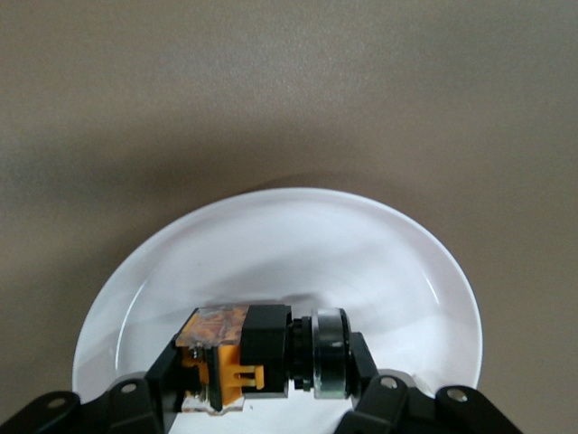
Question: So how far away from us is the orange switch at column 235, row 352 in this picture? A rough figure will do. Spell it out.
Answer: thirteen centimetres

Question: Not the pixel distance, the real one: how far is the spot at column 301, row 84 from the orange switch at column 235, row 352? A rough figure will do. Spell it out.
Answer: eleven centimetres

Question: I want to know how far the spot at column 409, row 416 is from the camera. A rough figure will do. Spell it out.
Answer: ten centimetres

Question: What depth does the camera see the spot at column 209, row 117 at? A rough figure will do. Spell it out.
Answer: fourteen centimetres

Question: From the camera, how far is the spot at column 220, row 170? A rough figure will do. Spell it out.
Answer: fifteen centimetres

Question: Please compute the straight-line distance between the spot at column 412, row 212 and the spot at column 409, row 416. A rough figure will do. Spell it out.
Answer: nine centimetres

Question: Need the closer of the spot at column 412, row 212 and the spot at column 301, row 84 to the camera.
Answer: the spot at column 301, row 84

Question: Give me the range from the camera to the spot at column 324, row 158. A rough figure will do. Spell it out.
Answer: fifteen centimetres

